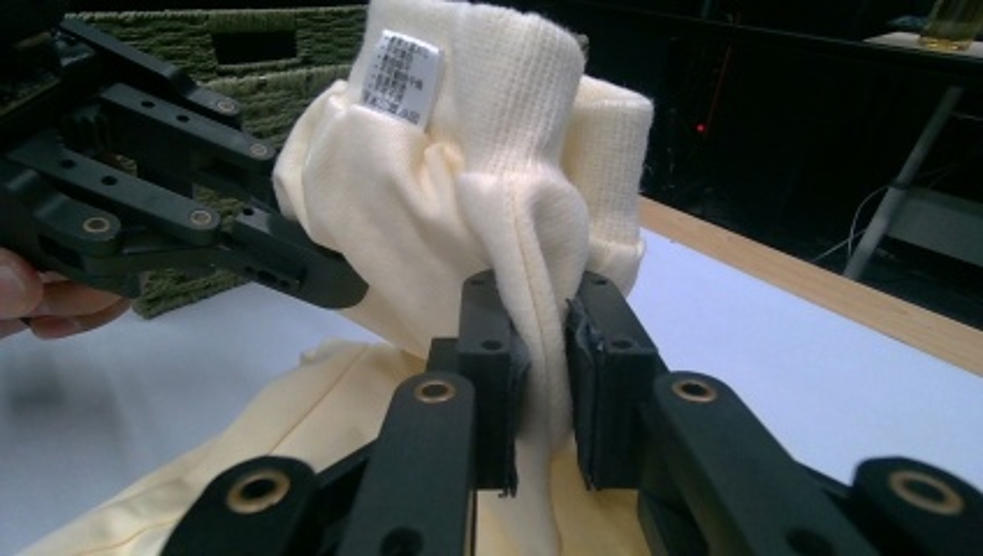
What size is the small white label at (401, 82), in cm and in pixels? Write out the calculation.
Physical size ≈ 1.5 cm
Edge pixels: (390, 115), (418, 39)
Size in pixels = √((418 - 390)² + (115 - 39)²) = 81 px
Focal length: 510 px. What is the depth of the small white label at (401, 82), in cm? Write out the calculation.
Depth = focal length × physical size / size in pixels = 510 × 1.5 / 81 = 9.4 cm
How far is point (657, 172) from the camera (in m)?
1.87
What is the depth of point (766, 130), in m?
1.62
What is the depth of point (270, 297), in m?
0.30
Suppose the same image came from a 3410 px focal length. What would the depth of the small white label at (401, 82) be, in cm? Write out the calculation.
Depth = focal length × physical size / size in pixels = 3410 × 1.5 / 81 = 63.1 cm
